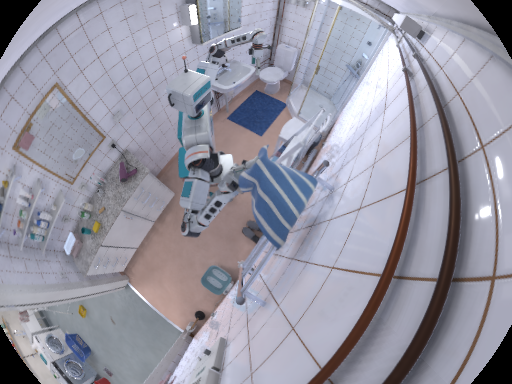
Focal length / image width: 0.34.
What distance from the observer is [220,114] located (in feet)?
8.46

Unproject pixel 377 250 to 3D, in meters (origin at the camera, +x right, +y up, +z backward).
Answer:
(0.191, -0.092, -0.215)

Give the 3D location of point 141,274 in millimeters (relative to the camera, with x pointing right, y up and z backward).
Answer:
(-1513, -1090, -1765)

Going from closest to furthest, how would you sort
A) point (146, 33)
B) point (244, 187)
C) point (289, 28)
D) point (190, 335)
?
1. point (244, 187)
2. point (146, 33)
3. point (190, 335)
4. point (289, 28)

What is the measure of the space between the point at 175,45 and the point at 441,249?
1961 millimetres

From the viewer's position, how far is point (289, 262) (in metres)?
0.62

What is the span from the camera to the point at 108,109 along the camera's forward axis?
37.24 inches

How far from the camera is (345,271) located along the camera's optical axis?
0.26 metres

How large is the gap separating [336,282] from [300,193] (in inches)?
13.29

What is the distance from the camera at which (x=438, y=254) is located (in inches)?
3.97

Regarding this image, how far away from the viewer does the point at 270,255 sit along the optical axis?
0.51 m

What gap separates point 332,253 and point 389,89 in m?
0.75

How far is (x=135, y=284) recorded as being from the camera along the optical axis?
1707 millimetres

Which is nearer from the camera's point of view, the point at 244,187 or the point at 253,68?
the point at 244,187

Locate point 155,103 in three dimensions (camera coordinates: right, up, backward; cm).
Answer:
(-101.2, 89.1, -138.6)

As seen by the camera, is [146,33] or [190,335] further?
[190,335]

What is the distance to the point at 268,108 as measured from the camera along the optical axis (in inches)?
105.43

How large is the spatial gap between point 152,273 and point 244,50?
3315 millimetres

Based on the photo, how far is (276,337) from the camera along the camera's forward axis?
0.953 feet

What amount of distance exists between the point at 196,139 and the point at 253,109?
2.09 m

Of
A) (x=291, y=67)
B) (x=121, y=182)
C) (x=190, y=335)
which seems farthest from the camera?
(x=291, y=67)

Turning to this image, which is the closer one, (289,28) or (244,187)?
(244,187)

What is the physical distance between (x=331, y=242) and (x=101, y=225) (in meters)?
1.79
